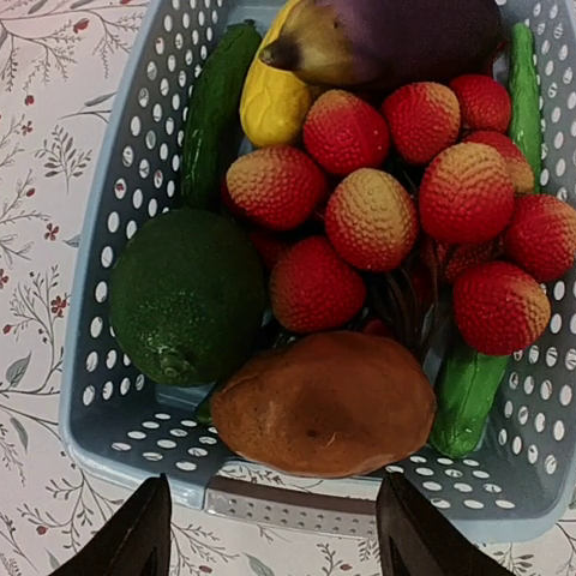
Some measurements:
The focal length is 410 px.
Input: Find the dark eggplant and give the pixel. Format: JSON
Output: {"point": [412, 34]}
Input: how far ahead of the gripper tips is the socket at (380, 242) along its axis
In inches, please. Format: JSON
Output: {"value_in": null}
Input: Point to the brown potato, then give the depth in inches. Format: JSON
Output: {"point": [325, 402], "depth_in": 5.2}
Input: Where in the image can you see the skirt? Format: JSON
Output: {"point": null}
